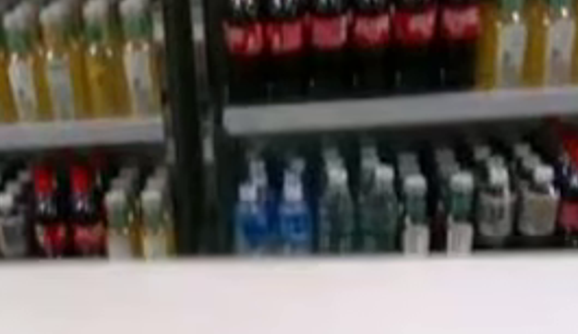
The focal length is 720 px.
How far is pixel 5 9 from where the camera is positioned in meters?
1.36

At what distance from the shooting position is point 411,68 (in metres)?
1.31

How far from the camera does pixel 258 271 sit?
0.57 meters

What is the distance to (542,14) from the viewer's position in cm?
127.2

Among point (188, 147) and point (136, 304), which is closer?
point (136, 304)

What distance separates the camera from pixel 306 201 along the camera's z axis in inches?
54.29

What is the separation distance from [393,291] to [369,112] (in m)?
0.77

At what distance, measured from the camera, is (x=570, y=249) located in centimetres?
138.0

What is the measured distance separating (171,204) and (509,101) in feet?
2.06

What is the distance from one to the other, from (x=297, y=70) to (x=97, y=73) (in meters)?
0.36

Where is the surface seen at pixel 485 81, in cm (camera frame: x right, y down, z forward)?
(32.9, -14.1, 131.2)

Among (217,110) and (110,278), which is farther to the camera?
(217,110)

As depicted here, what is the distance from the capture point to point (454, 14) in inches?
50.04

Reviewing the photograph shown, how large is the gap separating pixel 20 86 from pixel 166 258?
421mm

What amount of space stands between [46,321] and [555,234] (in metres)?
1.09

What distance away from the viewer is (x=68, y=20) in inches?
50.39

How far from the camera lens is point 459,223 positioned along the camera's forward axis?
1.36 meters

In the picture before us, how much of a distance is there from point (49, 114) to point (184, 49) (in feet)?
1.04

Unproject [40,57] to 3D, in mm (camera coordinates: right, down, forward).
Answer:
(-450, -197, 1270)

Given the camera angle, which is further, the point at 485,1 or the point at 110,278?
the point at 485,1

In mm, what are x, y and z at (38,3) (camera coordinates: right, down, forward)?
(-480, -311, 1351)
